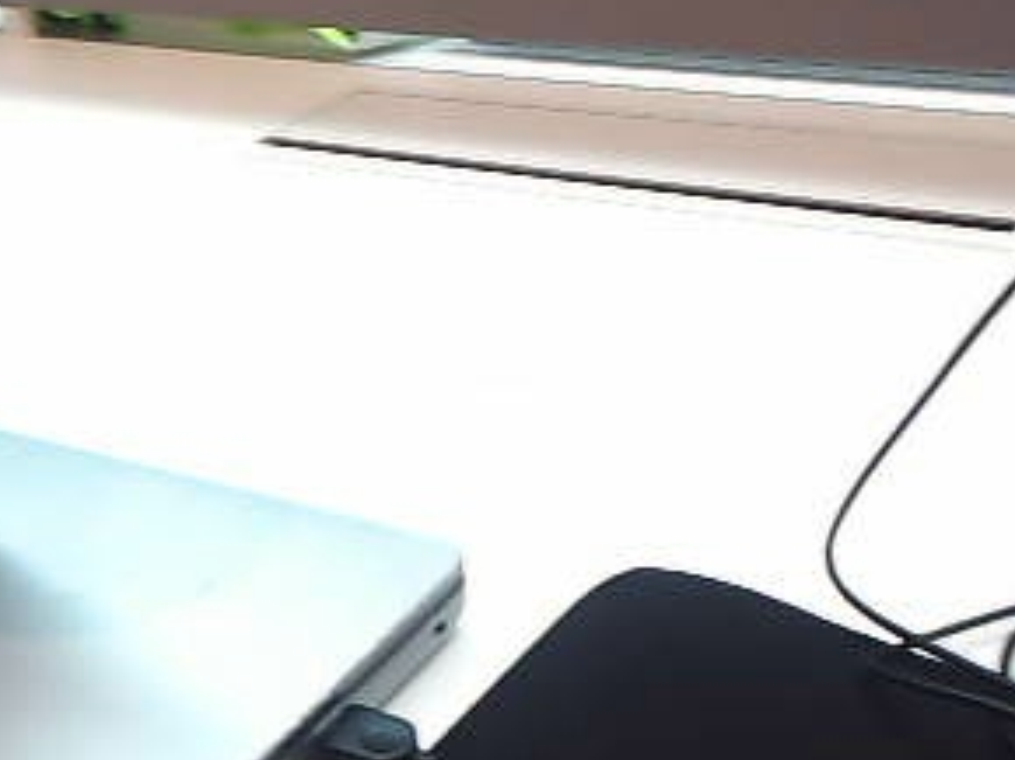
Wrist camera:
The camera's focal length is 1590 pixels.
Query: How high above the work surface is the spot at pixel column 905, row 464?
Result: 0.0 inches
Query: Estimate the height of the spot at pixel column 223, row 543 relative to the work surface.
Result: 0.9 inches
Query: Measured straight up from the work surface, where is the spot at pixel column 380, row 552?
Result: 0.9 inches
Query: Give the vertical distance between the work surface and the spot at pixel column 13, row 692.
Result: 0.9 inches
